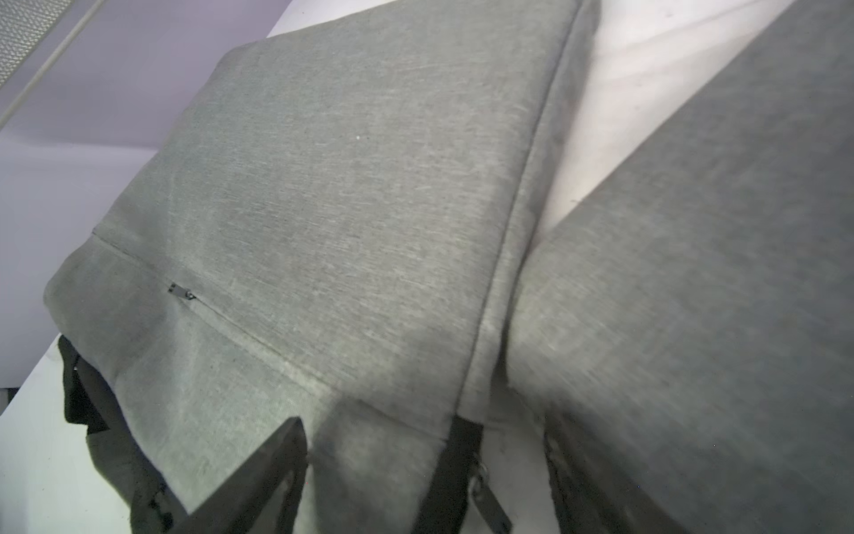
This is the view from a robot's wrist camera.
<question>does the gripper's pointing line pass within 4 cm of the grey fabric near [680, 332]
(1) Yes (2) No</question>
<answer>(2)</answer>
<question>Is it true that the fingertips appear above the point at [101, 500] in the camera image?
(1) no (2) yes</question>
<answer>(2)</answer>
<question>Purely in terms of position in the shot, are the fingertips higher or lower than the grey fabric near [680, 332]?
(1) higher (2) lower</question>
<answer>(2)</answer>
